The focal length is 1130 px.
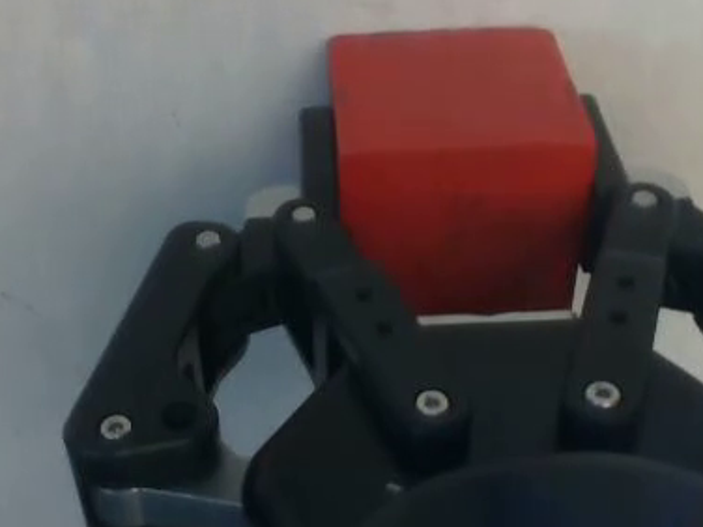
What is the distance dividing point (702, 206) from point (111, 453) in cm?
19.1

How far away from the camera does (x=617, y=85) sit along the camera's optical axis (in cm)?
27.1

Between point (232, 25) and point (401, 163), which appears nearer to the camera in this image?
point (401, 163)

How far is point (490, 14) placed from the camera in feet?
0.844

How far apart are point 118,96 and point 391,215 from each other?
0.081m

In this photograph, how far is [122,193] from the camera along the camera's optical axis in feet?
0.912

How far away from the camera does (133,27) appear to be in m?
0.252

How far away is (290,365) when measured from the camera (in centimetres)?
31.6

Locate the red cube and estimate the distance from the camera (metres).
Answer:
(455, 94), 0.231 metres

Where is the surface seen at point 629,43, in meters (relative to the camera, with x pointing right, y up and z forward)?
(0.063, 0.050, 0.265)

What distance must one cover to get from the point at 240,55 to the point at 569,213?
86mm

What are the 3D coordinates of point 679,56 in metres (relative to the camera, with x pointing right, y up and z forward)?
(0.075, 0.047, 0.268)

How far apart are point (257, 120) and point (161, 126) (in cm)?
2.2

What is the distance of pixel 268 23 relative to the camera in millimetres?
254

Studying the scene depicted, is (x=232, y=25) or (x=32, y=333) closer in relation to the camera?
(x=232, y=25)

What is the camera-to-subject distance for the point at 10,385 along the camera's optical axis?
0.313m

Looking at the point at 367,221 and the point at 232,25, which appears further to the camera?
the point at 232,25

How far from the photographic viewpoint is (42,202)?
278mm
